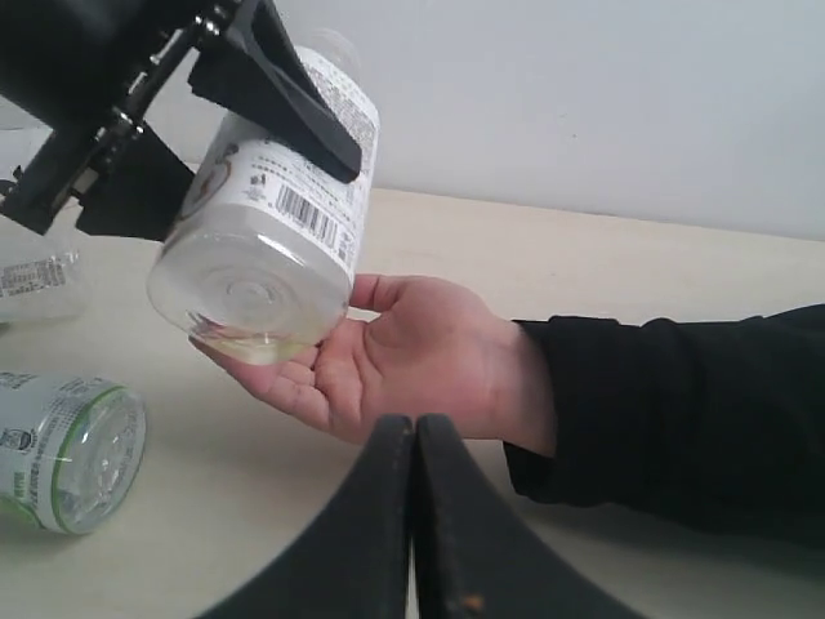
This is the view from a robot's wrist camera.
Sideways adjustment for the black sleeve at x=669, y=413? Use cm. right by 11
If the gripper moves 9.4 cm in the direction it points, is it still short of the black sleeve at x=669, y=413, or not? yep
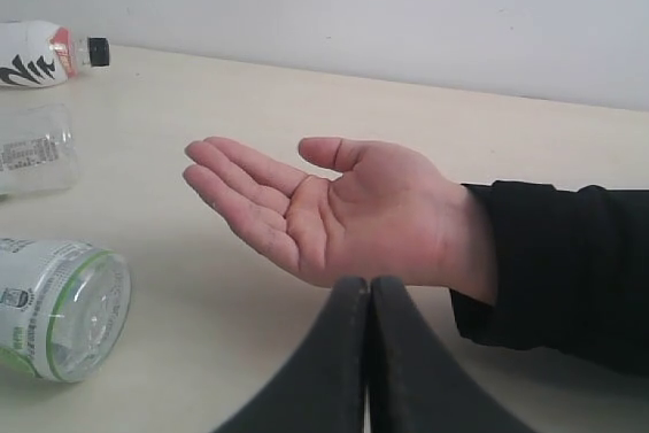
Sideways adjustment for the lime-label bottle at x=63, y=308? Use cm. left by 14
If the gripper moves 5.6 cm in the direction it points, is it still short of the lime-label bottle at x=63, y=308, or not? yep
